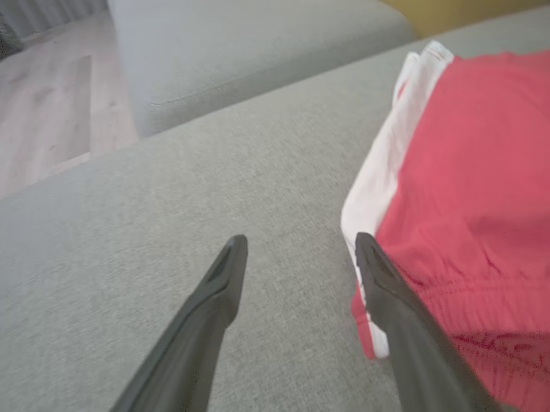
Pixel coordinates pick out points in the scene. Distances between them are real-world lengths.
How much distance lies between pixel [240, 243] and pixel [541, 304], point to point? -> around 97 mm
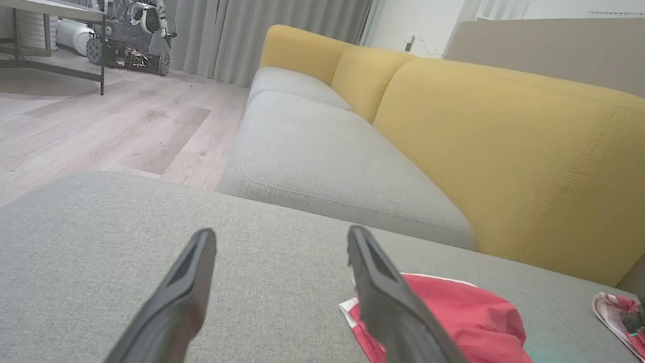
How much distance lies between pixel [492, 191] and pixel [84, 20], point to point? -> around 2057 mm
